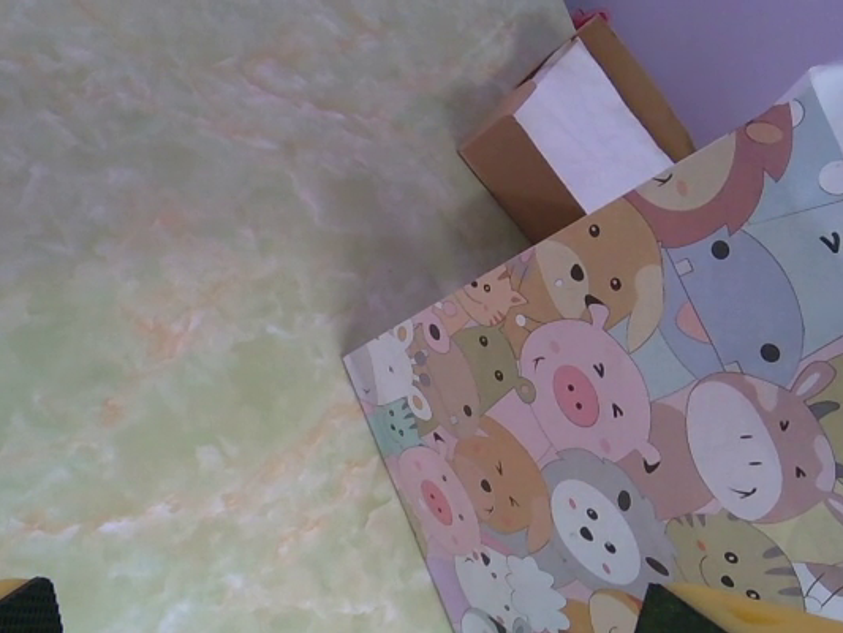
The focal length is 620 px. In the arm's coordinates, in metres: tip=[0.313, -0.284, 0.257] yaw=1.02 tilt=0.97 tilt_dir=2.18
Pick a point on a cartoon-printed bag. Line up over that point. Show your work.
Cartoon-printed bag: pixel (611, 418)
Spot straight below the gripper: (92, 590)
Offset right in the image ~ 0.162 m
Offset up in the image ~ 0.067 m
Image right, in the arm's axes = (cos(yaw), sin(yaw)) = (cos(1.02), sin(1.02)) = (0.523, 0.852)
Image up, in the arm's axes = (-sin(yaw), cos(yaw)) = (-0.852, 0.523)
Move = offset right * image right + offset up * image up = 0.162 * (0.523, 0.852) + 0.067 * (-0.852, 0.523) = (0.028, 0.173) m
Target = tip + move = (0.313, -0.284) + (0.028, 0.173) = (0.341, -0.111) m
Distance to move = sqrt(0.028**2 + 0.173**2) = 0.175 m
Lined up before the move (within 0.02 m)? 0.175 >= 0.02, so no
